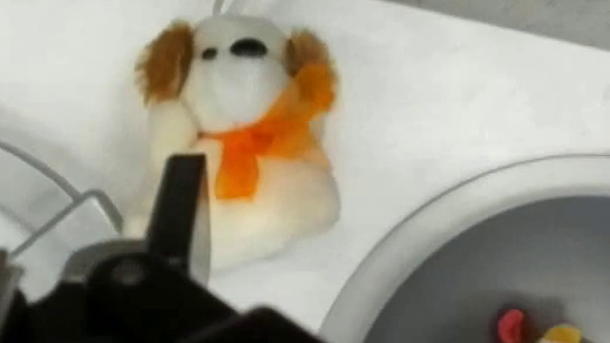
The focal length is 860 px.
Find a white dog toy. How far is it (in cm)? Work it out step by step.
Location: (236, 79)
Opposite edges: (145, 101), (335, 82)
Size in the image = √((335 − 145)² + (101 − 82)²) = 191 px
Actual size ≈ 4.7 cm
Depth = focal length × actual size / size in the image = 860 × 4.7 / 191 = 21.2 cm
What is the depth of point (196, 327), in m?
0.097
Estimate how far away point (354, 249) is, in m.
0.239
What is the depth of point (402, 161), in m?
0.246
